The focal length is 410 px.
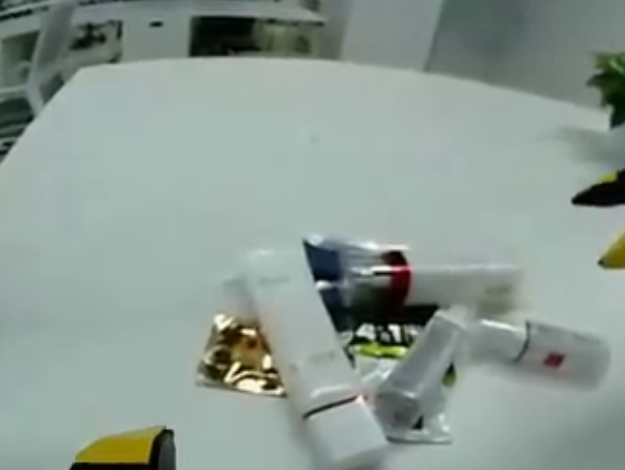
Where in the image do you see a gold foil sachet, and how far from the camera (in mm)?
[242,356], 273 mm

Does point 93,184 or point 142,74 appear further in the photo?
point 142,74

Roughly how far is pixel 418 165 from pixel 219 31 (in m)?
2.98

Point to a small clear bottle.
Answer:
(416, 370)

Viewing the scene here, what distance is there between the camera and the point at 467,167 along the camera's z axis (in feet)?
1.95

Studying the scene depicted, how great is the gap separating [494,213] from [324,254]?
0.825 feet

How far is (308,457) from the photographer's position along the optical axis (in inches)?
8.56

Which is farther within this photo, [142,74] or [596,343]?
[142,74]

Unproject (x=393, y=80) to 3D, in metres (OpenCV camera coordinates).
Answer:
(0.200, -0.409, 1.011)

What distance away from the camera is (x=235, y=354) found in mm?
273

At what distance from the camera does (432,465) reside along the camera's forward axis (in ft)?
0.71

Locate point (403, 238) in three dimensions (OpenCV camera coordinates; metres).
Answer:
(0.092, 0.004, 0.411)

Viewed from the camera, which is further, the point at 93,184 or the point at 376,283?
the point at 93,184

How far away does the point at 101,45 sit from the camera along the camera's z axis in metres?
4.13

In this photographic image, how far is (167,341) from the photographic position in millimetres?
277

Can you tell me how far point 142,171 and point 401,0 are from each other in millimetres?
2665

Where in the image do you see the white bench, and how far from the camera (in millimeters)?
(120, 207), 404 millimeters

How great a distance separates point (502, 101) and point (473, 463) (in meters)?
1.10

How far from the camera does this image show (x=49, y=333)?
26.3cm

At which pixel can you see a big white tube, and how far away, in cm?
[306, 385], 23.0 cm

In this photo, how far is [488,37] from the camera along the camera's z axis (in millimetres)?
2780
